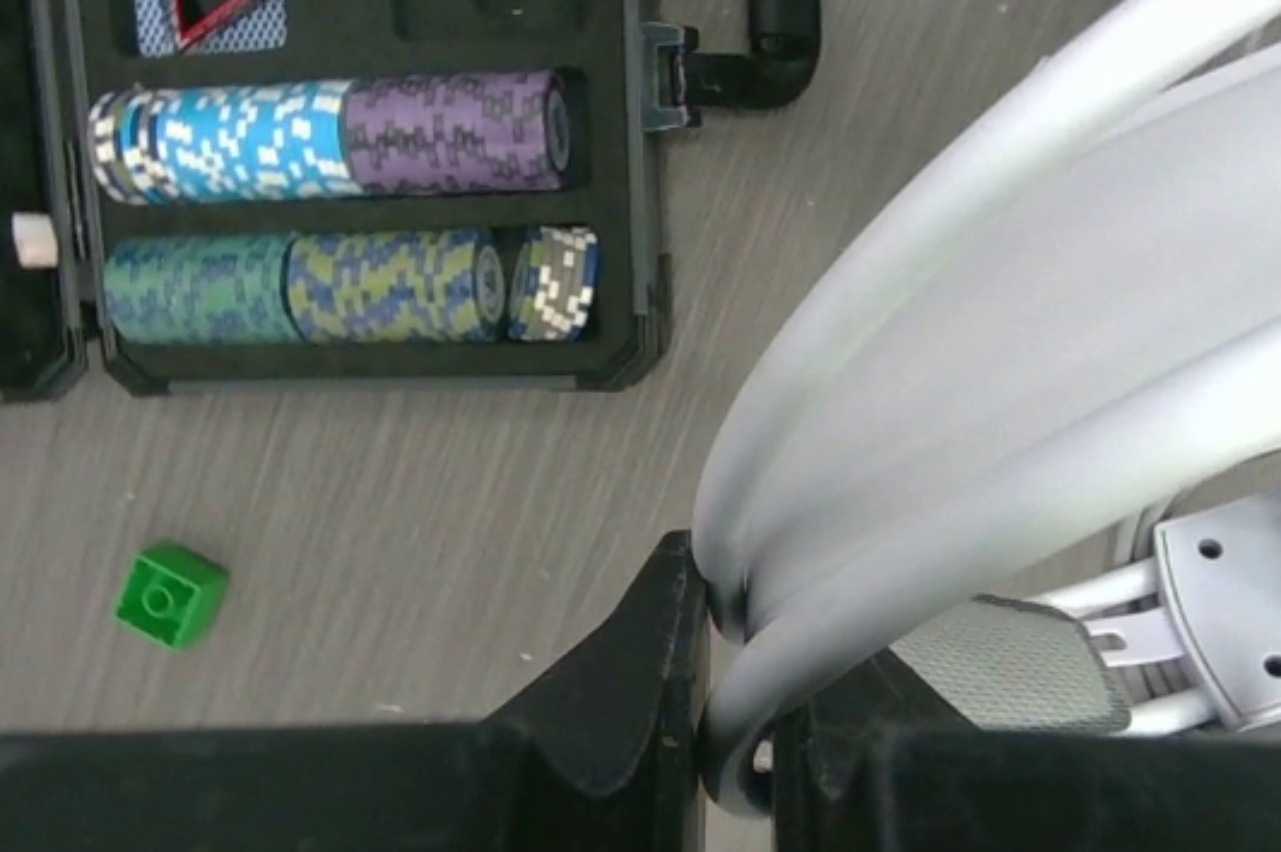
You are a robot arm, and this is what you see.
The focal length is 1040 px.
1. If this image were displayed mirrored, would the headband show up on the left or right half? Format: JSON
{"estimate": "left"}
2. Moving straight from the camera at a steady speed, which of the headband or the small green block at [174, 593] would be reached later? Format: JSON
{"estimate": "the small green block"}
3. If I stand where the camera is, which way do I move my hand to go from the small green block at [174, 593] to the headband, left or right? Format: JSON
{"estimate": "right"}
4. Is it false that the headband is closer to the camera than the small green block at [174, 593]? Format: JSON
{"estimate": "no"}
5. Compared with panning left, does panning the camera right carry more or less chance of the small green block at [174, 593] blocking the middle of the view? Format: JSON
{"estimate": "less"}
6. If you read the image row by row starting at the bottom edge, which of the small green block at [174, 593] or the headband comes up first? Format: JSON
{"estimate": "the small green block"}
